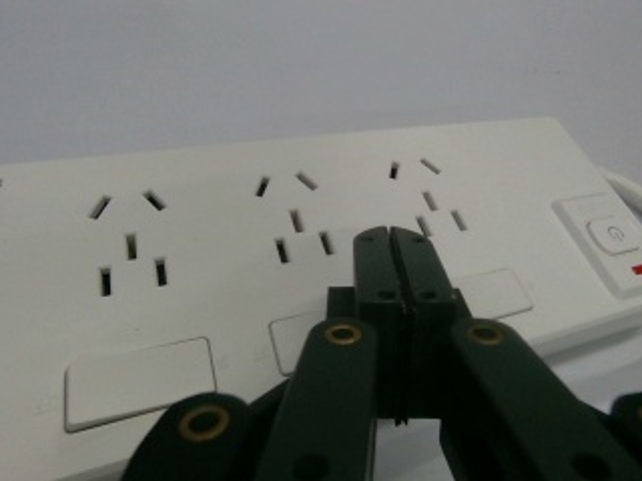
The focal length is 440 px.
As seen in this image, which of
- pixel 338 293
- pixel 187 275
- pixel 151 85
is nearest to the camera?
pixel 338 293

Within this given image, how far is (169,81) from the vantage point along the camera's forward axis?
0.188m

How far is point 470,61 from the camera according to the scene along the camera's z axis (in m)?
0.235

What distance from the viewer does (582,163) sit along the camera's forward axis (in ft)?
0.523

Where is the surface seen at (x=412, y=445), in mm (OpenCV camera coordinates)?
(25, 56, 116)

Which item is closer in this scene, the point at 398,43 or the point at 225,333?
the point at 225,333

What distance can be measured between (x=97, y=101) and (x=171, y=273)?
104 mm

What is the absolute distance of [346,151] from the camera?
14.4 cm

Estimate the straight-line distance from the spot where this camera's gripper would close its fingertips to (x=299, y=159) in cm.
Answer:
4.8

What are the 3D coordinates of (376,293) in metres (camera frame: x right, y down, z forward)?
(0.010, 0.010, 0.078)

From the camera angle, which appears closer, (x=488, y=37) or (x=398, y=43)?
(x=398, y=43)

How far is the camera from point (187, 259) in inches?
4.47

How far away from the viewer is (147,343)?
10.0cm

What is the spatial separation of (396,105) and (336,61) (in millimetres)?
40

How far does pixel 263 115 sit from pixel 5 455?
14.2cm

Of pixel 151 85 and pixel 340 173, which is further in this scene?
pixel 151 85

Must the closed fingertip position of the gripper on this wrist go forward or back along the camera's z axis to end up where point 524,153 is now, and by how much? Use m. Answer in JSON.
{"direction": "forward", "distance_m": 0.046}

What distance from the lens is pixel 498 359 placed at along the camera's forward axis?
6.5 centimetres

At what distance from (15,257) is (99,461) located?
0.054 m

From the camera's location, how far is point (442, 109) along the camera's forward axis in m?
0.206

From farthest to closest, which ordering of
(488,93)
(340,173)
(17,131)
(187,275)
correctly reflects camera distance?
(488,93)
(17,131)
(340,173)
(187,275)

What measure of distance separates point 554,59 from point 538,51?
0.011 metres

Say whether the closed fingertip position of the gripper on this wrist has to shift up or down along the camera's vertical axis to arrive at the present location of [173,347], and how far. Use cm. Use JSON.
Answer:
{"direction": "down", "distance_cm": 1.8}

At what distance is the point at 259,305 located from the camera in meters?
0.109

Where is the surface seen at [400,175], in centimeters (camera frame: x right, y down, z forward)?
(2.6, -2.1, 14.1)

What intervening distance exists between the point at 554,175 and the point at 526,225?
0.031 meters

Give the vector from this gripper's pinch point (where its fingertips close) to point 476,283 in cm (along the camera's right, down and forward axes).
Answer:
(2.8, 0.6, 0.9)
